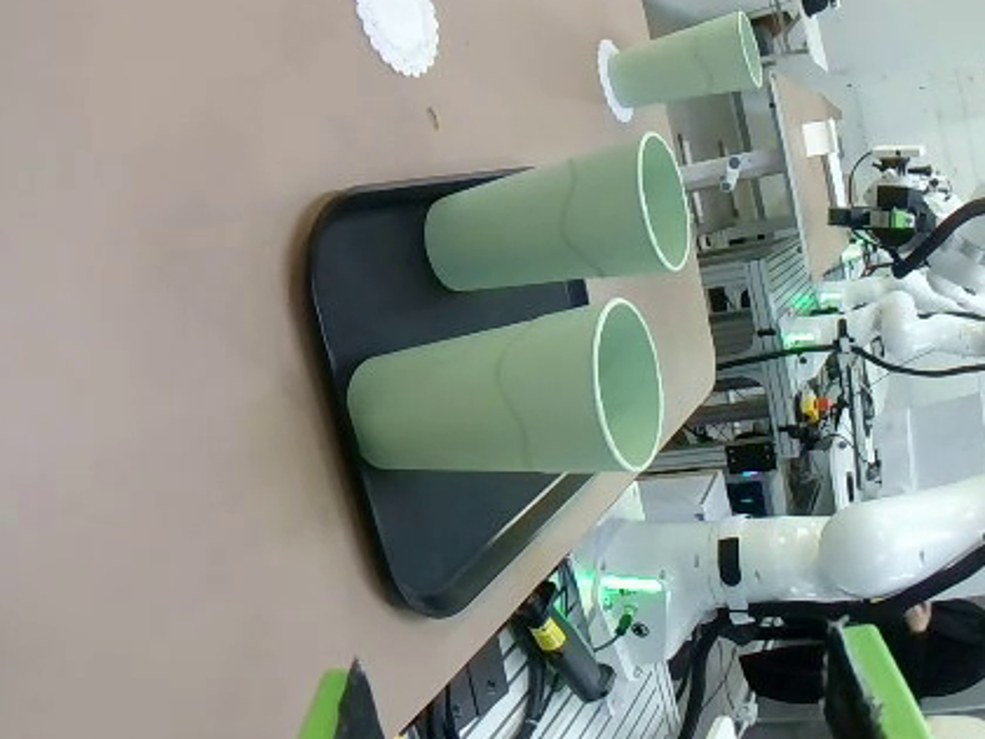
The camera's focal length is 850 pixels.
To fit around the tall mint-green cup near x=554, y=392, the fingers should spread 7.2 cm.
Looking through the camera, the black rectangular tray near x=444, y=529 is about 53.0 cm away.
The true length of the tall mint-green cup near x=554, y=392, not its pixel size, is 16.8 cm.
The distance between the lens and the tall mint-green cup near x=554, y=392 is 39.3 cm.
